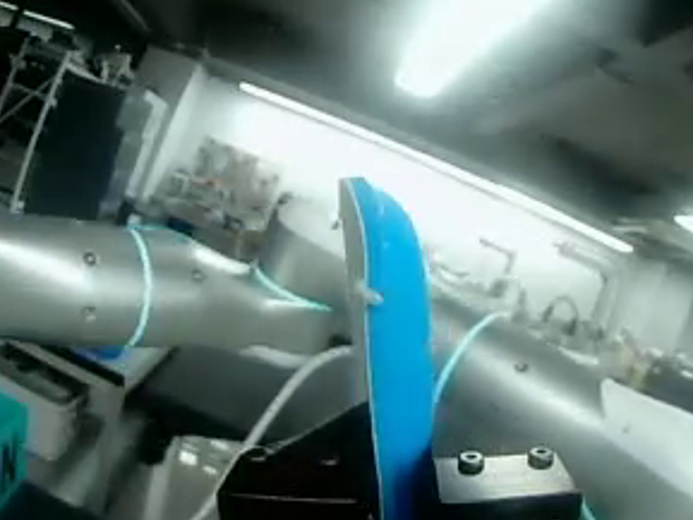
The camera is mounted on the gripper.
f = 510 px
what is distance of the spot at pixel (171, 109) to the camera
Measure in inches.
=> 225.4 in
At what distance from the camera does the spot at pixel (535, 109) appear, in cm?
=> 427.9 cm
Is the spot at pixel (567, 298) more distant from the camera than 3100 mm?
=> yes
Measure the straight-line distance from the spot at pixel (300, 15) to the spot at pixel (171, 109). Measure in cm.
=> 228.2 cm
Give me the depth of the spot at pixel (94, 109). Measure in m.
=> 1.705 m
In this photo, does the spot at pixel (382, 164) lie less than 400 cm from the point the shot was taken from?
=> no
